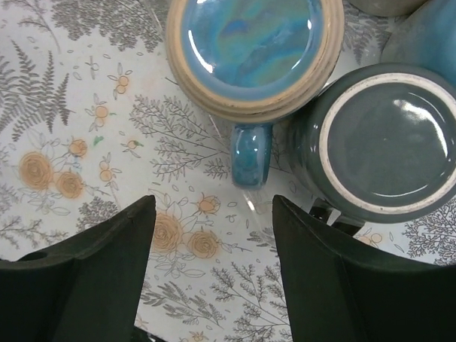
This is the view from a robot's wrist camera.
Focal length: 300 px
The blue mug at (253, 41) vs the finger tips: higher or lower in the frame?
In the frame, the blue mug at (253, 41) appears higher than the finger tips.

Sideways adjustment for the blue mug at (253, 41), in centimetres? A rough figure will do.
Probably 2 centimetres to the right.

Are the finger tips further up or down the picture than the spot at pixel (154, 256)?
The finger tips are further up in the picture.

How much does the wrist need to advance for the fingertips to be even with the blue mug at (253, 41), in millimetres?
Roughly 45 millimetres ahead of the tips.

